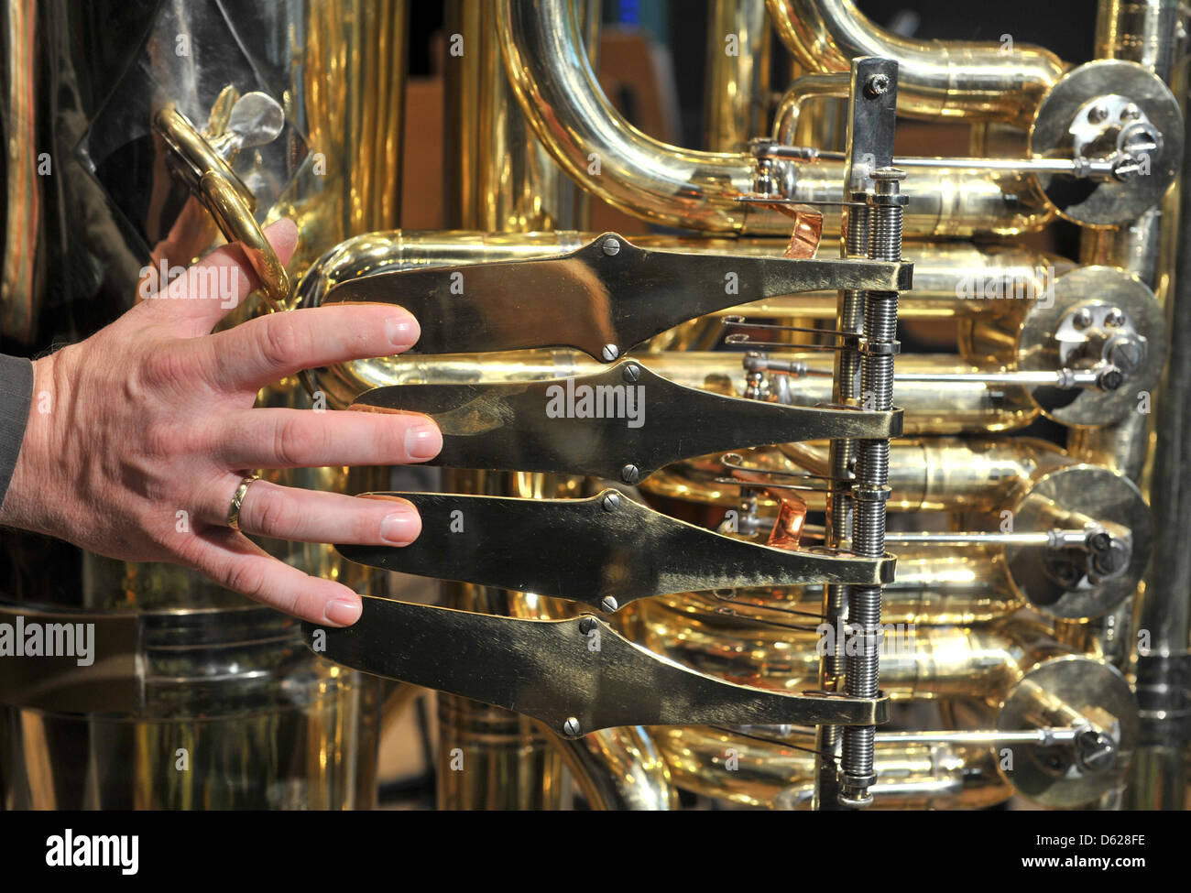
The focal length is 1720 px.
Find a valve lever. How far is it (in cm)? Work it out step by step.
Pixel: (594, 551)
Edge pixels: (336, 547), (889, 571)
Apparent size = sqrt((889 - 336)^2 + (571 - 547)^2) = 554 px
Real size: about 18.9 cm
Distance = focal length * real size / apparent size = 1720 * 18.9 / 554 = 58.7 cm
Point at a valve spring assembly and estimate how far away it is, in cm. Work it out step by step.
Pixel: (873, 487)
Edge pixels: (854, 801), (888, 168)
Apparent size = sqrt((888 - 854)^2 + (801 - 168)^2) = 634 px
Real size: about 21.5 cm
Distance = focal length * real size / apparent size = 1720 * 21.5 / 634 = 58.3 cm
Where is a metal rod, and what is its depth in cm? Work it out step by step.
Pixel: (987, 736)
Edge pixels: (877, 738), (1082, 731)
Apparent size = sqrt((1082 - 877)^2 + (738 - 731)^2) = 205 px
Real size: about 7.7 cm
Distance = focal length * real size / apparent size = 1720 * 7.7 / 205 = 64.6 cm
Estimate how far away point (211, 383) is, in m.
0.559
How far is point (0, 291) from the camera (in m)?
0.642
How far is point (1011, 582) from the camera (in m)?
0.667
